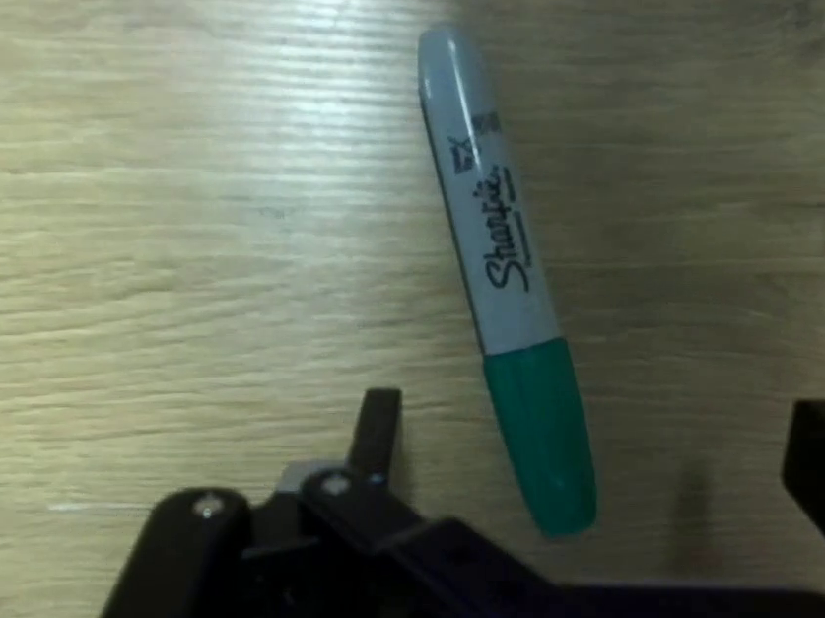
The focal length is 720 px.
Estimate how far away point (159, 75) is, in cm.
19.1
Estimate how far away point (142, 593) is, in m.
0.09
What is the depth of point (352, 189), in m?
0.20
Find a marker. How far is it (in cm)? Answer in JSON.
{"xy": [505, 254], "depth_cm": 18.5}
